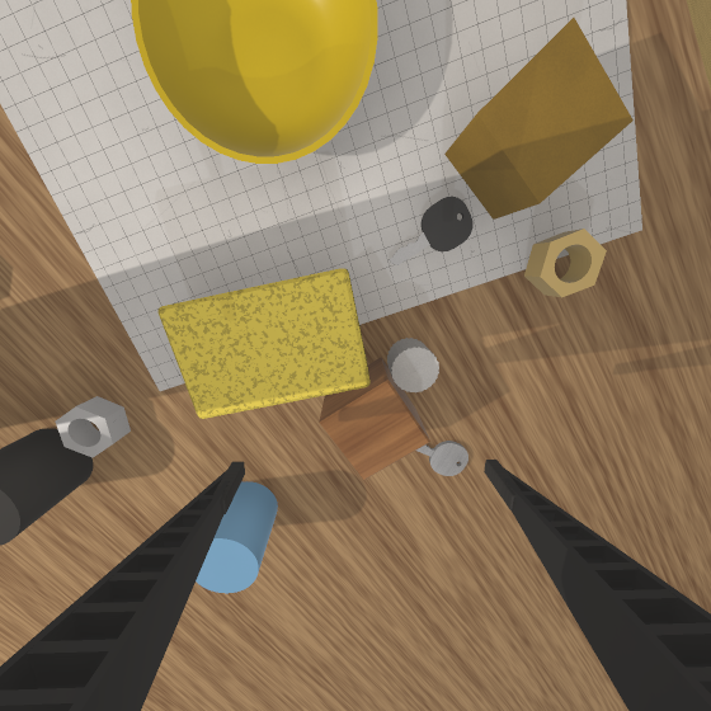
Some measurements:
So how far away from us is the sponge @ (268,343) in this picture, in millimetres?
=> I'd say 159 millimetres.
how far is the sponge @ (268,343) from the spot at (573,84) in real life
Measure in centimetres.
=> roughly 17.1 centimetres
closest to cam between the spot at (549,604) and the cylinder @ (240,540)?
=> The cylinder @ (240,540) is the nearer one.
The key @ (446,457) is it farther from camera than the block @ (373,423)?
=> yep
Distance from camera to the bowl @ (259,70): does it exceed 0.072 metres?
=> yep
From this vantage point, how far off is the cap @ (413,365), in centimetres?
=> I'd estimate 17.9 centimetres.
